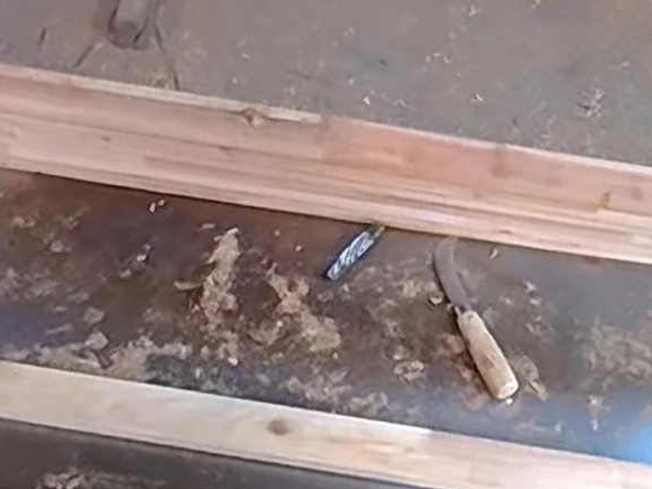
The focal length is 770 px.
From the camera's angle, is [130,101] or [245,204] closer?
[130,101]

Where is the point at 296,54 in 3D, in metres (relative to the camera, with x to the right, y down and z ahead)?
(-0.077, -0.506, 2.043)

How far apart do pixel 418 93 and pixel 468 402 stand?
4.504 ft

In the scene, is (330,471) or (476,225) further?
(476,225)

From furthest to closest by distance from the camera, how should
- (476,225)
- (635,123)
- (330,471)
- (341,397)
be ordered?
(635,123) → (476,225) → (341,397) → (330,471)

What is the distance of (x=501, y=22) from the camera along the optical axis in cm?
212.6

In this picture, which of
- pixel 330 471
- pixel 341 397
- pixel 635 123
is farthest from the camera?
pixel 635 123

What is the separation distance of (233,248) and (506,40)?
5.024 feet

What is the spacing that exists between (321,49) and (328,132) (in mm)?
1421

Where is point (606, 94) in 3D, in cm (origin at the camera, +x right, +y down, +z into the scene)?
(73.9, -39.5, 196.5)

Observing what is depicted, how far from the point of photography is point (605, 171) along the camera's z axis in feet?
2.21

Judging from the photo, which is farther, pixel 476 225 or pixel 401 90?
pixel 401 90

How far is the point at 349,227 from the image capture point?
0.79 m

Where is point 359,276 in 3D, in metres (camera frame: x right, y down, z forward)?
(0.034, 0.031, 0.757)

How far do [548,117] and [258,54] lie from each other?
0.77 m

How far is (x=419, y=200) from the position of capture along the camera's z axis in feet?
2.44

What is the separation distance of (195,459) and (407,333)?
22.1cm

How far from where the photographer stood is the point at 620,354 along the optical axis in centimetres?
70.9

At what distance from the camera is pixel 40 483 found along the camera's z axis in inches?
25.62

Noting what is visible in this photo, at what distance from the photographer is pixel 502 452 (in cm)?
64.1

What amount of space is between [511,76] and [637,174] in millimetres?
1378

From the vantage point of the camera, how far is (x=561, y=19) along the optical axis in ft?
6.96

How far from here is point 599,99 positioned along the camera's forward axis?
6.402 feet
